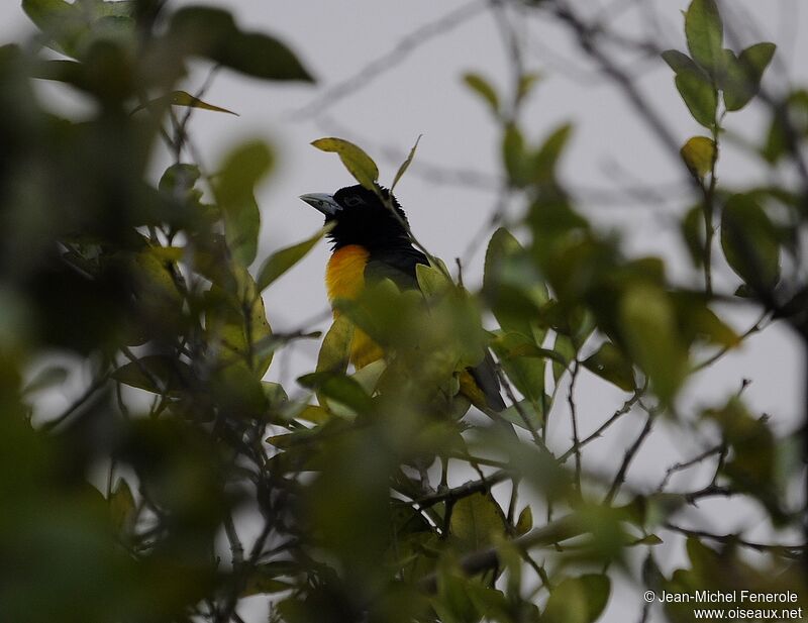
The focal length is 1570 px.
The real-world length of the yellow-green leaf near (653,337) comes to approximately 4cm.
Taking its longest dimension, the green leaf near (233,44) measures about 5cm.
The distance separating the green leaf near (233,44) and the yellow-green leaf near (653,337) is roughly 16cm.
